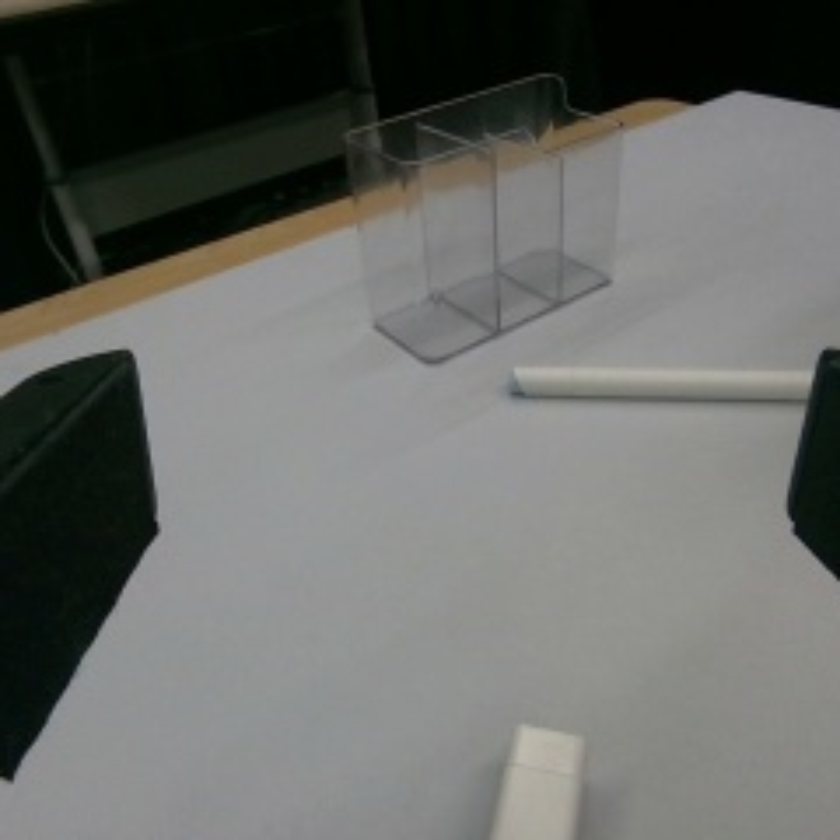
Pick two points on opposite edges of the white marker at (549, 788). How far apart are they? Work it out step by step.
True size ≈ 1.9 cm
Edge pixels: (500, 780), (580, 794)
Size in the image = √((580 - 500)² + (794 - 780)²) = 81 px
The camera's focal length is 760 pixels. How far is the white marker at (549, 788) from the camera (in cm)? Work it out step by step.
Distance from the camera = focal length × true size / size in the image = 760 × 1.9 / 81 = 17.8 cm
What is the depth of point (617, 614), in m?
0.25
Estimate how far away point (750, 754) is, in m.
0.20
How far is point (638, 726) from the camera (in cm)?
21.5
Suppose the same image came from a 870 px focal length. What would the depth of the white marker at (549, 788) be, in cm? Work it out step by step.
Distance from the camera = focal length × true size / size in the image = 870 × 1.9 / 81 = 20.4 cm
